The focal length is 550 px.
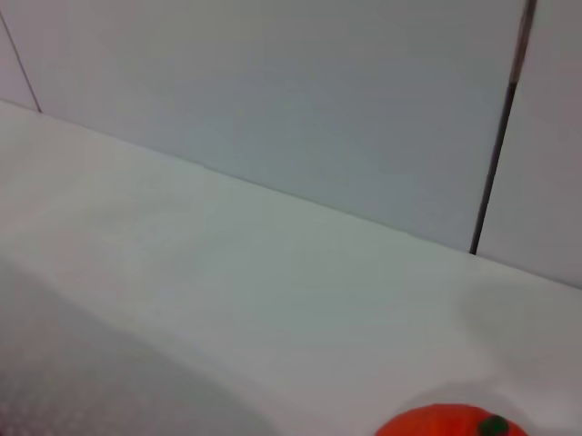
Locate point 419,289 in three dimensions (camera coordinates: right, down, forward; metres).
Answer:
(0.100, 0.057, 0.450)

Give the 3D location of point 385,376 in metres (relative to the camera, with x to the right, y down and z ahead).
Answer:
(0.063, 0.112, 0.394)

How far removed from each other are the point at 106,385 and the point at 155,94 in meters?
0.29

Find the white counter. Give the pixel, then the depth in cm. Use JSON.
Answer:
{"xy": [228, 301], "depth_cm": 45.6}

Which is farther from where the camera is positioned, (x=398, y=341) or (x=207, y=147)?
(x=207, y=147)

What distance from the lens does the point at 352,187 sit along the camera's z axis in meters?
0.50

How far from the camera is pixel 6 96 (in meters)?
0.73

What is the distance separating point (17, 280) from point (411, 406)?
355 millimetres

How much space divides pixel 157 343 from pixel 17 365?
108 mm

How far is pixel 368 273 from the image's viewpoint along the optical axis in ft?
1.53

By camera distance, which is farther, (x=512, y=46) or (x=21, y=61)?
(x=21, y=61)

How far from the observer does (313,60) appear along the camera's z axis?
43.6 cm

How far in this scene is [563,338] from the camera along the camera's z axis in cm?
40.6

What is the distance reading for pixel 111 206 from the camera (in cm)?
56.1

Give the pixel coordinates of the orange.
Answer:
(450, 423)

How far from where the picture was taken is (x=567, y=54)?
33.8 cm

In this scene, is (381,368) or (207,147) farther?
(207,147)

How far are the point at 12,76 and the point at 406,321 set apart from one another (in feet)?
1.87

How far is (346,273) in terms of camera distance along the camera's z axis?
0.47 m
